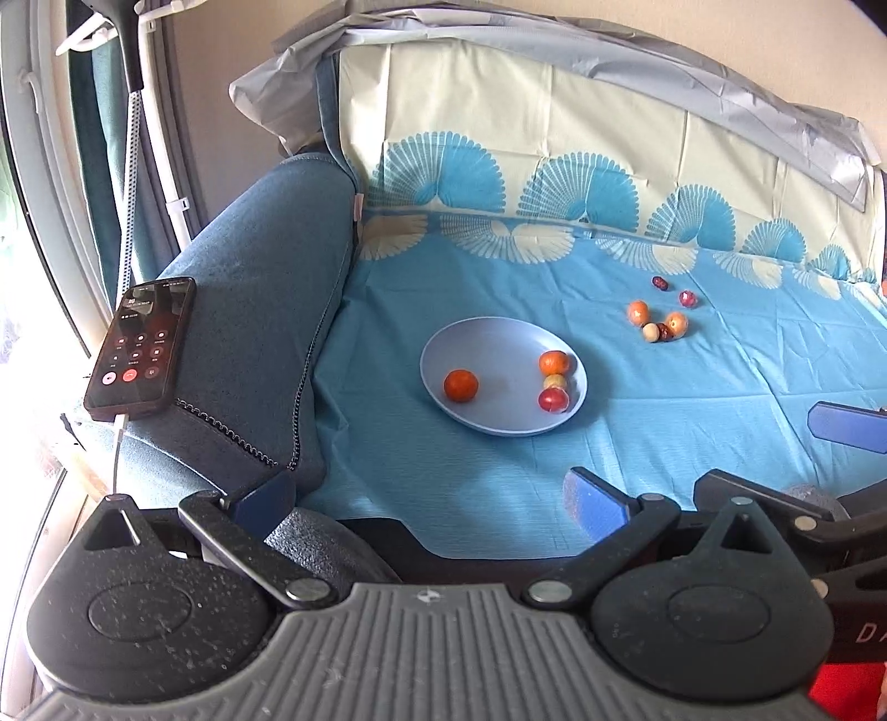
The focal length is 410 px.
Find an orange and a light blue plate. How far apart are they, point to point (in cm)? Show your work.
Orange: pixel (460, 384), depth ≈ 45.2 cm
Light blue plate: pixel (500, 349), depth ≈ 52.4 cm
Offset across the image ≈ 7.0 cm
Depth offset = 52.4 - 45.2 = 7.2 cm
Distance = √(offset across the image² + depth offset²) = √(7.0² + 7.2²) = 10.0 cm
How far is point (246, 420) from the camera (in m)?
0.297
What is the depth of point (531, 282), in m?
0.659
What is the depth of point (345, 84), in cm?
63.0
